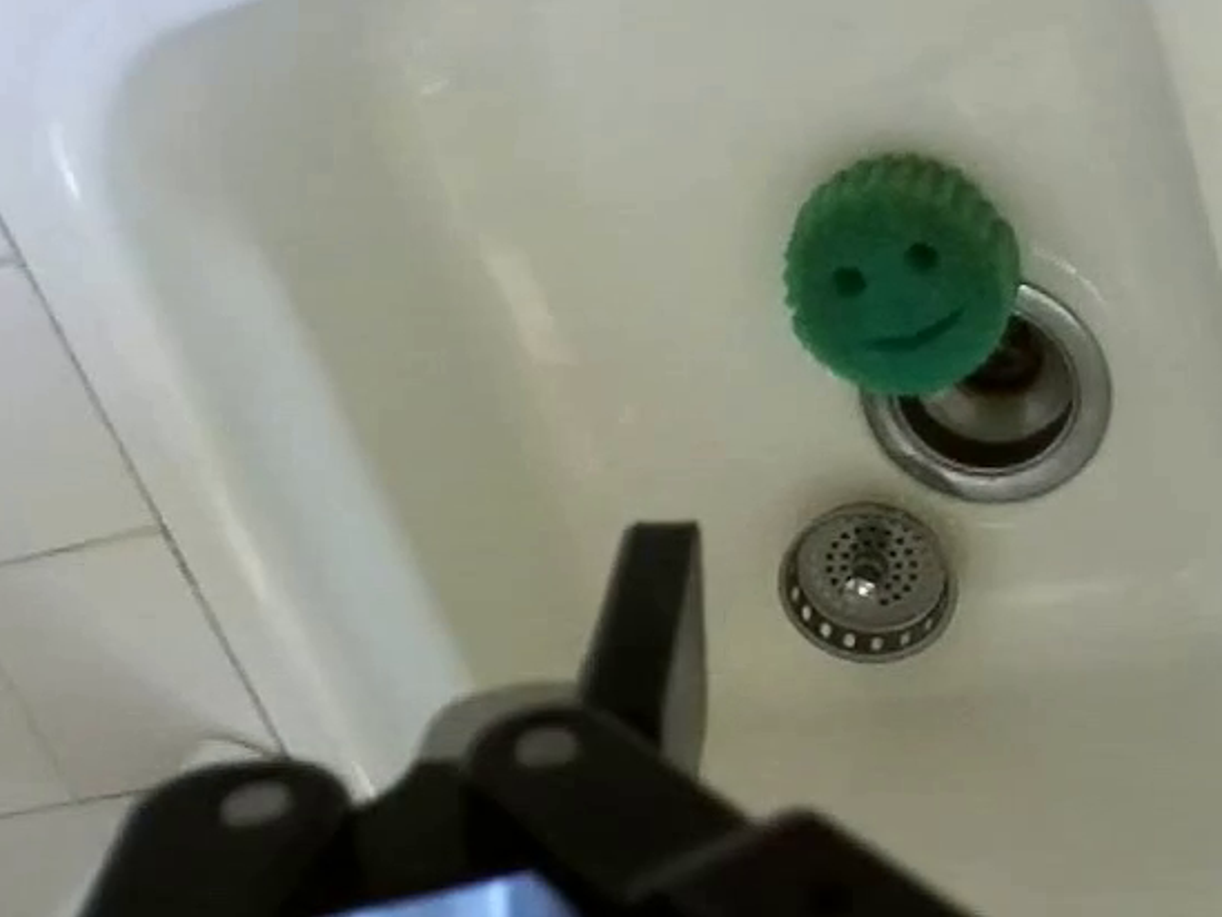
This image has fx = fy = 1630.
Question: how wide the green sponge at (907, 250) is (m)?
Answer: around 0.097 m

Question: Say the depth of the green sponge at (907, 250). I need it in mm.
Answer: around 674 mm

